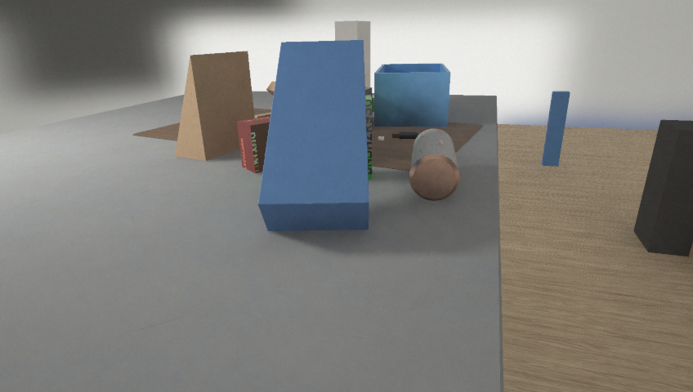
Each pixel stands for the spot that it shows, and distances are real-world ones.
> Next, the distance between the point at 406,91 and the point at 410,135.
roughly 121 mm
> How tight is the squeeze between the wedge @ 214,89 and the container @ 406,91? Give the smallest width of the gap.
roughly 237 mm
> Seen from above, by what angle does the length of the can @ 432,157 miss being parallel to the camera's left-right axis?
roughly 80°
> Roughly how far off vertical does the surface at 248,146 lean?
roughly 1°
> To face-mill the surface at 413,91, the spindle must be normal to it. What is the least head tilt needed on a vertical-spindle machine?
roughly 90°
